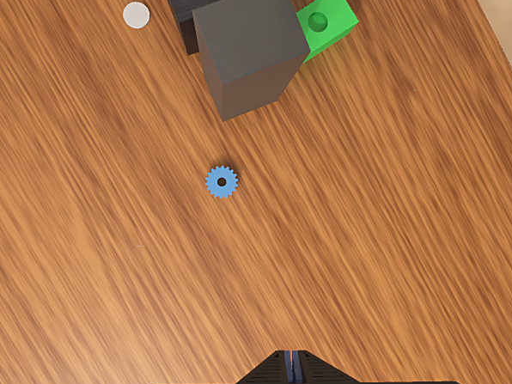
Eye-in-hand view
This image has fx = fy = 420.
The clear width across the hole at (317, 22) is 1.6 centimetres.
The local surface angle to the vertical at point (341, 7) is 90°.
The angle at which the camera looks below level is 85°.
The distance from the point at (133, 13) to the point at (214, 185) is 15.4 centimetres.
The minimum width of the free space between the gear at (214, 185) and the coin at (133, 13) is 12.8 centimetres.
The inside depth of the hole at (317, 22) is 0.7 centimetres.
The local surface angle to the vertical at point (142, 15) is 90°.
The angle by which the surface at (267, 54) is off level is 0°.
